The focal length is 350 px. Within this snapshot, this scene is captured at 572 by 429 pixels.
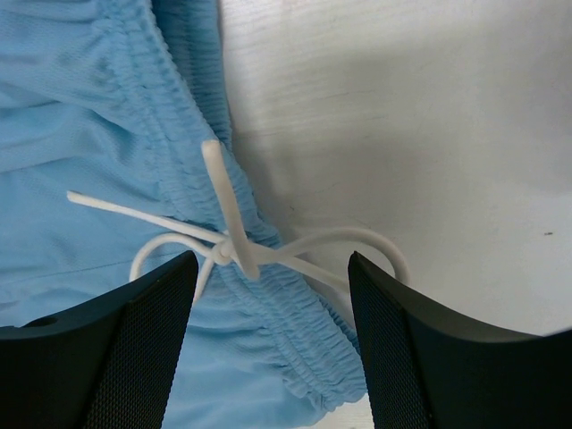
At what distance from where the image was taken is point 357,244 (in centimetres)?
21.6

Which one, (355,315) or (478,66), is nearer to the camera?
(355,315)

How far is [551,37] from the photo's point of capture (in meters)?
0.15

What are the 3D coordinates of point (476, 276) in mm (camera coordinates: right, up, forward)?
(120, -36, 220)

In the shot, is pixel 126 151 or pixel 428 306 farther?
pixel 126 151

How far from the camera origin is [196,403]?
0.964 ft

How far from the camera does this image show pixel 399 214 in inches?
8.00

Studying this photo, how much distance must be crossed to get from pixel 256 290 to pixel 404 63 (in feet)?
0.48

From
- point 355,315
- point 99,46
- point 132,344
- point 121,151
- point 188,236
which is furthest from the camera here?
point 188,236

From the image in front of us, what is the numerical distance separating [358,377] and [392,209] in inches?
5.01

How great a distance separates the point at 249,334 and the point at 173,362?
0.414 feet

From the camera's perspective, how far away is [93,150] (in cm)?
19.3

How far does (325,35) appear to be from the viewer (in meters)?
0.16

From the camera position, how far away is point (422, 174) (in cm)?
18.9

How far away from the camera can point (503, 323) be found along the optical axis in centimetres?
23.7

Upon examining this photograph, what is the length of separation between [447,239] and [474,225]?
1.6 cm

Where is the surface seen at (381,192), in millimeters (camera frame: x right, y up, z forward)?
(53, 15, 197)
